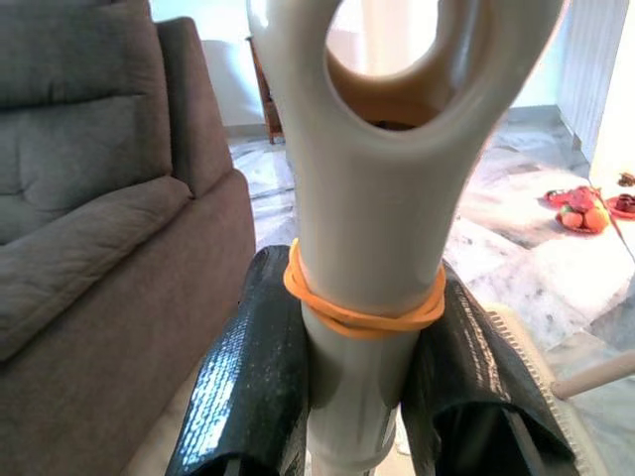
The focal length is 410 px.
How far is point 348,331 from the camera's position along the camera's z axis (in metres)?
0.061

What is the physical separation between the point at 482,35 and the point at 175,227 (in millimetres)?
910

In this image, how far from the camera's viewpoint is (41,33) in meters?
0.806

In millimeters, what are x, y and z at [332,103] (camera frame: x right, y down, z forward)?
(2, -22, 66)

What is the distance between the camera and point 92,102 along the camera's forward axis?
85.0 cm

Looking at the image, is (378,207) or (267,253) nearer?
(378,207)

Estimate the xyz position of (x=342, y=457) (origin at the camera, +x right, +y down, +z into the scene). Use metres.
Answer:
(0.005, 0.049, 0.089)

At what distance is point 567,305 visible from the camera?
115.5 cm

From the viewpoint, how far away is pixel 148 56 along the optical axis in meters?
0.861

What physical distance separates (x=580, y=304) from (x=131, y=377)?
1.177 metres

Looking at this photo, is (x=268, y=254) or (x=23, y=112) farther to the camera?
(x=23, y=112)

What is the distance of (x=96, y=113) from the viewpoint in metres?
0.850

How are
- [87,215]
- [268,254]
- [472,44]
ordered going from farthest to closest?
[87,215] > [268,254] > [472,44]

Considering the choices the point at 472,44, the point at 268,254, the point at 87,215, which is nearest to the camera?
the point at 472,44

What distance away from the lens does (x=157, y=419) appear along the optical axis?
94.7 cm

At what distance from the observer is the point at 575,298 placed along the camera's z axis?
1.173m

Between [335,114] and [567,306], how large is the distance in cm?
131.0

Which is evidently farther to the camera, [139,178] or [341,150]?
[139,178]

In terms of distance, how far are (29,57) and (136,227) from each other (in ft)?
1.343

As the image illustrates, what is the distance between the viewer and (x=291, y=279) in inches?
2.48

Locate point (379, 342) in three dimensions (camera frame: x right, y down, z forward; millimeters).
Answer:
(9, 16, 62)

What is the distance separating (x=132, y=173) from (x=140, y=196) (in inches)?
2.81

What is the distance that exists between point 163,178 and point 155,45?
28.9 cm
